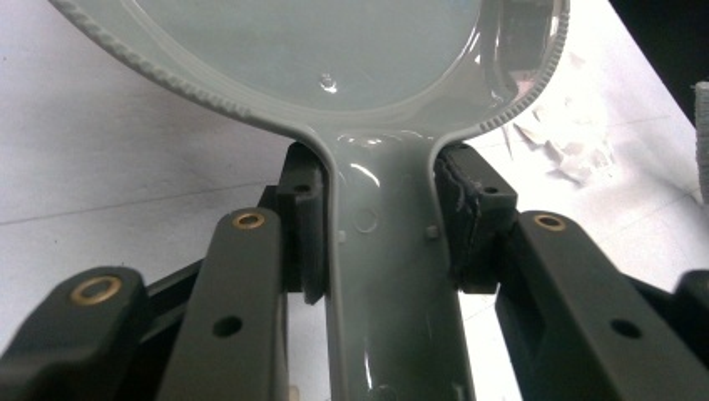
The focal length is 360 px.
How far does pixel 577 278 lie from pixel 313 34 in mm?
113

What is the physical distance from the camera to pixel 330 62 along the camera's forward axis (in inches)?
5.15

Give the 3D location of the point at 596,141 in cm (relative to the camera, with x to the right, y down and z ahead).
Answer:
(18.8, -4.6, 28.0)

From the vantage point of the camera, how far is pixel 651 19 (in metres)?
0.50

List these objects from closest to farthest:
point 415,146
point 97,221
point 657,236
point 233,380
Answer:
point 233,380 → point 415,146 → point 97,221 → point 657,236

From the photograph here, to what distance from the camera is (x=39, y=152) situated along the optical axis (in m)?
0.13

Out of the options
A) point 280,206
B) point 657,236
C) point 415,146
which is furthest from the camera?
point 657,236

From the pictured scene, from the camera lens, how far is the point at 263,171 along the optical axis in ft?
0.54

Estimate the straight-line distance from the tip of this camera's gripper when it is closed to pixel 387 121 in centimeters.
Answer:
2.5

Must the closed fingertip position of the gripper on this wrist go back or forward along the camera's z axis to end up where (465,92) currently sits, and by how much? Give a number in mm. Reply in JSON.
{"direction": "forward", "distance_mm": 27}

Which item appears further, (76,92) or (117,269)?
(76,92)

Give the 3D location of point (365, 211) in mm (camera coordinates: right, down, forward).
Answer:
(3, 3, 97)

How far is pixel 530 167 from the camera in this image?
26.7 cm

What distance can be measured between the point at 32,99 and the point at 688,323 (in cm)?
19.9

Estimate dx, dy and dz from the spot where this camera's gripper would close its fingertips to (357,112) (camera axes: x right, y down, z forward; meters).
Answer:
(-0.004, -0.026, 0.019)

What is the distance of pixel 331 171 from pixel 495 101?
0.07 meters

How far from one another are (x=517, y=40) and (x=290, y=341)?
0.15 m

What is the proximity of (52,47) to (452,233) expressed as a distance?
0.551 feet

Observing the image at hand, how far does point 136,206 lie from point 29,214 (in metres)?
0.03

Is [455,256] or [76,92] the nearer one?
[455,256]

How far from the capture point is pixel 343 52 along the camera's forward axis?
0.13 m

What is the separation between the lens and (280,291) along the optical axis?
0.06 meters

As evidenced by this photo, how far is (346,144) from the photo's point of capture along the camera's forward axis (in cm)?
10.4

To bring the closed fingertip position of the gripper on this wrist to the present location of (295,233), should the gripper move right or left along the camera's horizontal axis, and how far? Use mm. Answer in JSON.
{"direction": "left", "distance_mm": 18}

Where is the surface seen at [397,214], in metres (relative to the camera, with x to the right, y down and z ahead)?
(0.011, 0.004, 0.097)

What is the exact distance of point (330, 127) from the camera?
0.11 meters

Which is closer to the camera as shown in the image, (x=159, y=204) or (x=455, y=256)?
(x=455, y=256)
